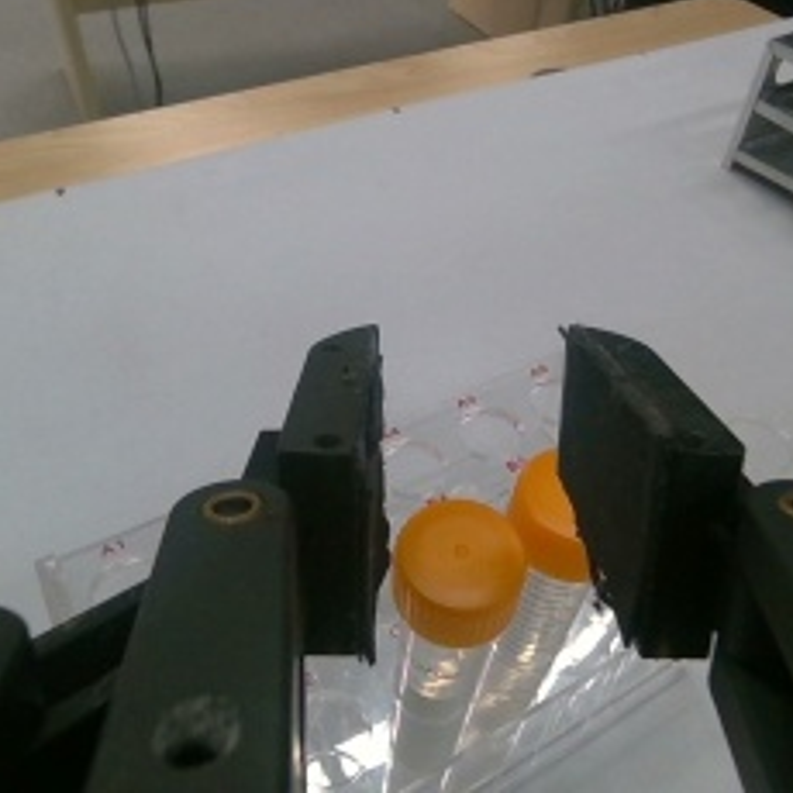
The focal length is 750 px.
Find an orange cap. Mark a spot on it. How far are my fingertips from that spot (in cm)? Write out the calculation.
Where the fingertips would meet: at (462, 393), depth: about 11.2 cm
Orange cap: at (460, 570), depth: about 11.3 cm
Forward = object depth - fingertip depth = 11.3 - 11.2 = 0.1 cm
Right of the fingertips: about 0.0 cm
Down from the fingertips: about 2.7 cm
Total distance = sqrt(forward^2 + right^2 + down^2) = sqrt(0.1^2 + 0.0^2 + 2.7^2) = 2.7 cm
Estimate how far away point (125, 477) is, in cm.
26.7
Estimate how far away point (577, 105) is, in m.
0.47
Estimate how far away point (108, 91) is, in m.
1.59
